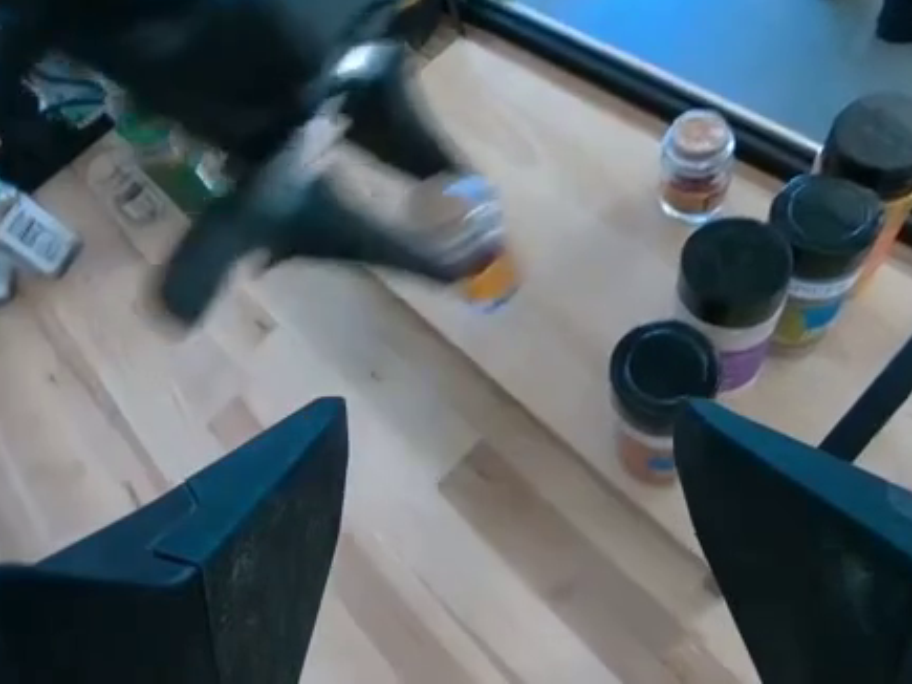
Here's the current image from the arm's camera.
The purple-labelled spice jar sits 0.205 m from the gripper's fingertips.
